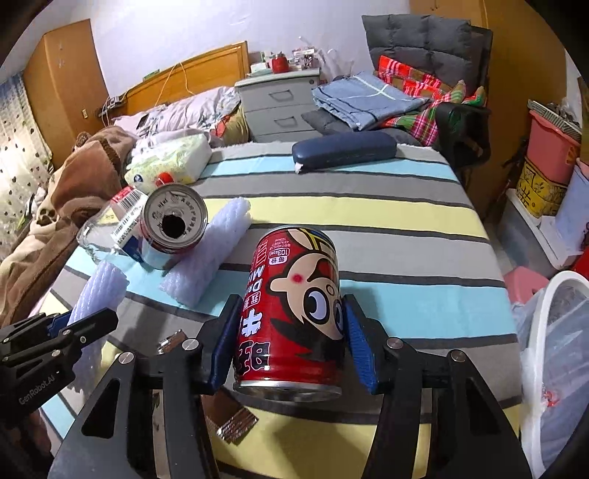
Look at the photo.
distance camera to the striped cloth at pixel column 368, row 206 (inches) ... 8.4
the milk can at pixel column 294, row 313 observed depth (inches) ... 3.4
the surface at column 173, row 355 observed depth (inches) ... 2.6
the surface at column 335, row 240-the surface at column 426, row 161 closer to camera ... surface at column 335, row 240
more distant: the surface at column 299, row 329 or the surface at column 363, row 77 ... surface at column 363, row 77
